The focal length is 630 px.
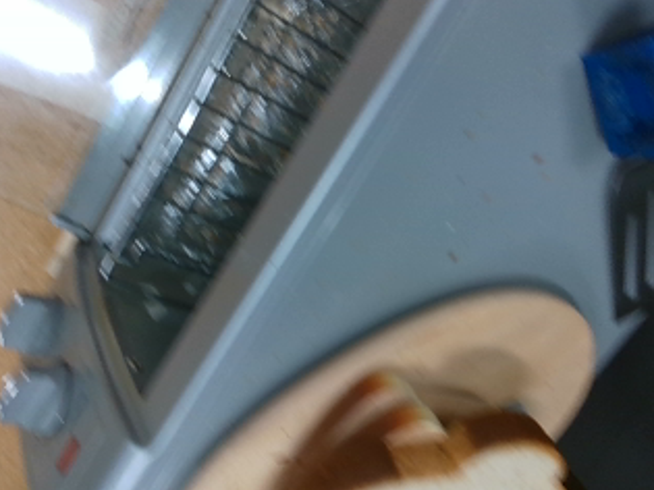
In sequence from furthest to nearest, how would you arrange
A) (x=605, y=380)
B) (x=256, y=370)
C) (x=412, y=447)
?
1. (x=605, y=380)
2. (x=256, y=370)
3. (x=412, y=447)

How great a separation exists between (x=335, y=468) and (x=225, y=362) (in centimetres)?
5.8

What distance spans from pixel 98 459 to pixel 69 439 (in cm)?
3.3

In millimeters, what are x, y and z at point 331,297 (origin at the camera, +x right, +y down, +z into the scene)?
(2, 21, 246)

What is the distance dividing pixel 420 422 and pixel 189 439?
0.306 ft

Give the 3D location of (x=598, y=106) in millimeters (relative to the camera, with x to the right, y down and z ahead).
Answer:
(100, -51, 234)

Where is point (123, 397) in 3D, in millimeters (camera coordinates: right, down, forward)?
(-87, 65, 275)

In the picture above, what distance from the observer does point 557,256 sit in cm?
27.0

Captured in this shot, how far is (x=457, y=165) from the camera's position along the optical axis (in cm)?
23.5

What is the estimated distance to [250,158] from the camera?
0.398m

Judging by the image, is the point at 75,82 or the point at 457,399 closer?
the point at 457,399

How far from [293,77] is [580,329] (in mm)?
218

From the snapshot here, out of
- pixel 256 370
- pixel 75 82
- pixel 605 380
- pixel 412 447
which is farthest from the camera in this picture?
pixel 605 380

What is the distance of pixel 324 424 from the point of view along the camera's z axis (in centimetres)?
24.1

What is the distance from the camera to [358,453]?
0.224 m

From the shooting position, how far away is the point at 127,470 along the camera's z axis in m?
0.255

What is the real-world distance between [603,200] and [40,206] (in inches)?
14.23

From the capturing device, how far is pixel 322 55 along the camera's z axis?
383 millimetres

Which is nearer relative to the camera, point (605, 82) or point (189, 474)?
point (605, 82)

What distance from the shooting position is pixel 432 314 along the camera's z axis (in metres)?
0.247

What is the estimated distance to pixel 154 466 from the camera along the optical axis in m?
0.255

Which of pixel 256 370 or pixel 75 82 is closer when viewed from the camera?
pixel 256 370

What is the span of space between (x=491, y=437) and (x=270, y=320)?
3.53 inches
